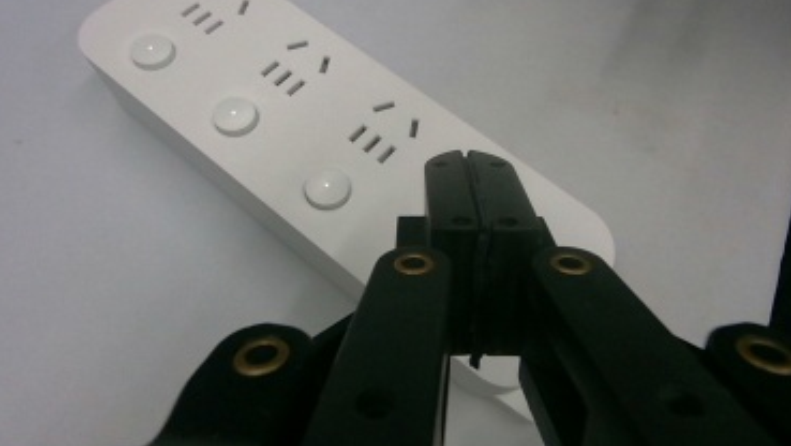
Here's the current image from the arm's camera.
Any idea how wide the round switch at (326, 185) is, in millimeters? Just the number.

14

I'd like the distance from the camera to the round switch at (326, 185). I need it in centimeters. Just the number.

15.1

